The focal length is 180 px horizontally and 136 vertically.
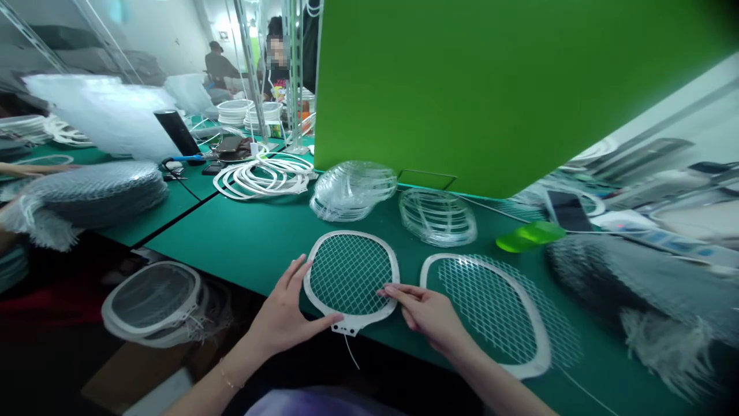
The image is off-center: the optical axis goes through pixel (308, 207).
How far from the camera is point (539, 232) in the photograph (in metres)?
0.359

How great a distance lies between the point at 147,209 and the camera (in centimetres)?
47.2

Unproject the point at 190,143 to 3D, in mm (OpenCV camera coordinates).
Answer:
(-393, -284, 602)

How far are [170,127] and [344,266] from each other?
711 mm

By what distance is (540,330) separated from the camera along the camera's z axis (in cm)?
28.7

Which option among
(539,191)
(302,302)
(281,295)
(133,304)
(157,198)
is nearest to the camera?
(281,295)

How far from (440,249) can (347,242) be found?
0.690 feet

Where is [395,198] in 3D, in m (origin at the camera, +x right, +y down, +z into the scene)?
(0.253, -0.036, 0.521)

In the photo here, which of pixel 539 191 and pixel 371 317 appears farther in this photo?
pixel 539 191

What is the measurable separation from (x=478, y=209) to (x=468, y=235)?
0.164m

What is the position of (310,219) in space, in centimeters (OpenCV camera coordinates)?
(0.6, 3.9, 47.1)

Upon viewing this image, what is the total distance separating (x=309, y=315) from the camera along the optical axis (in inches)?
11.68

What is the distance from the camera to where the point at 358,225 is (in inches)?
18.06

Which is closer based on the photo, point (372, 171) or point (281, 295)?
point (281, 295)

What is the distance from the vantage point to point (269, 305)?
26.6 cm

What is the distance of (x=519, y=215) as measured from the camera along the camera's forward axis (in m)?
0.509

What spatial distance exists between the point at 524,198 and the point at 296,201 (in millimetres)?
689

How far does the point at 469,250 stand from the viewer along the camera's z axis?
1.323 ft

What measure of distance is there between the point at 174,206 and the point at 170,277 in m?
0.248

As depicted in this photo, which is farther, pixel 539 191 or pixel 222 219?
pixel 539 191

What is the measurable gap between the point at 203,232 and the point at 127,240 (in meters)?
0.165

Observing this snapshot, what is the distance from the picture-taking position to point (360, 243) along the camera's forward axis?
39.7cm

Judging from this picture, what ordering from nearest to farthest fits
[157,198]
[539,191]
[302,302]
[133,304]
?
1. [302,302]
2. [133,304]
3. [157,198]
4. [539,191]
